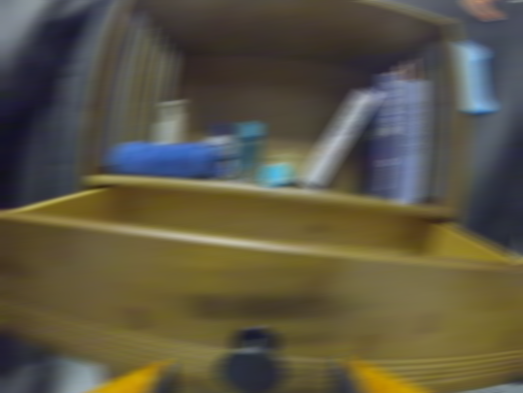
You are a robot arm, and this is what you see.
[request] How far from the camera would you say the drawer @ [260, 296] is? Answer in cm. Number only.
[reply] 15.6
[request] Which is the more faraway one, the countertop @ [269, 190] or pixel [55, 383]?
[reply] pixel [55, 383]
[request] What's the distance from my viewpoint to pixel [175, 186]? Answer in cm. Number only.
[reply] 41.9
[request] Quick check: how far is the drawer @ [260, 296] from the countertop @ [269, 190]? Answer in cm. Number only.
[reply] 27.2
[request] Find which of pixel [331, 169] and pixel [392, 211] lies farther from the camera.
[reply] pixel [331, 169]
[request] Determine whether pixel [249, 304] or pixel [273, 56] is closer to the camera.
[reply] pixel [249, 304]
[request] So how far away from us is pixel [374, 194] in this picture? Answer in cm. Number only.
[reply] 54.5
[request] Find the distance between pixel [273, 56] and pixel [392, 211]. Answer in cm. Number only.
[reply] 54.5
